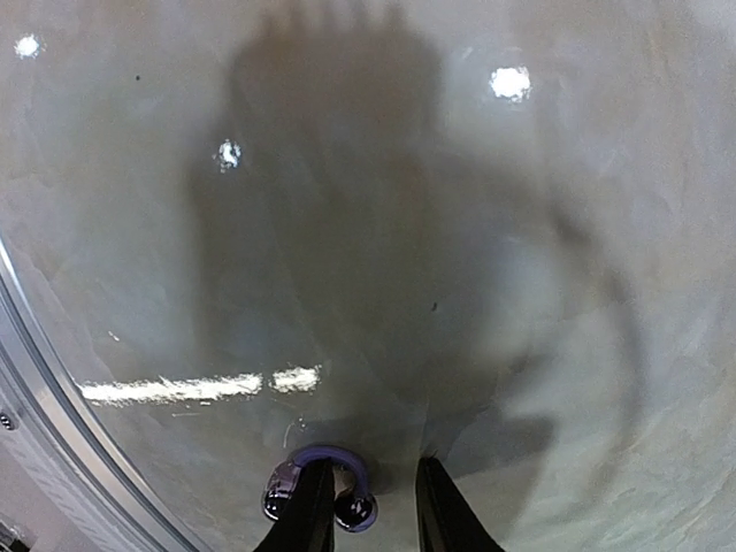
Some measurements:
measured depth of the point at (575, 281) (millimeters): 68
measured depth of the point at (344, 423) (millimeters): 89
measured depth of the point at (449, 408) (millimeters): 83
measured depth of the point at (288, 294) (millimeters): 76
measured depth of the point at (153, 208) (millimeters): 72
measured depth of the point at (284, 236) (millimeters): 71
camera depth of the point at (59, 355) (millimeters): 97
